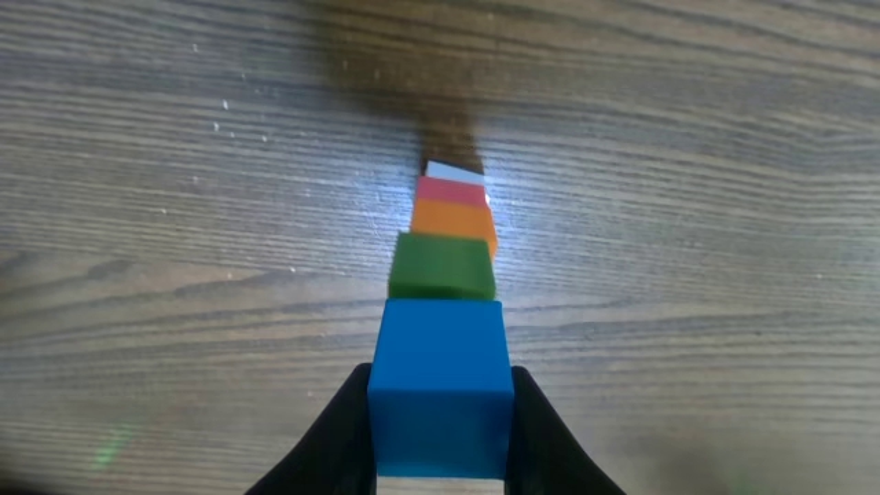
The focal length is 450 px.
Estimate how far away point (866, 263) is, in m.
0.22
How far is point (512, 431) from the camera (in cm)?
7.9
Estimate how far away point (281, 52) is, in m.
0.18
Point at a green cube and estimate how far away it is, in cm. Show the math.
Location: (442, 268)
Opposite edges: (394, 265), (491, 267)
Apparent size = sqrt((491 - 394)^2 + (267 - 265)^2) = 97 px
Actual size ≈ 2.5 cm
Depth = focal length * actual size / apparent size = 450 * 2.5 / 97 = 11.6 cm
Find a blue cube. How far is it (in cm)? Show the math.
Location: (442, 380)
Opposite edges: (369, 387), (512, 389)
Apparent size = sqrt((512 - 369)^2 + (389 - 387)^2) = 143 px
Actual size ≈ 2.5 cm
Depth = focal length * actual size / apparent size = 450 * 2.5 / 143 = 7.9 cm
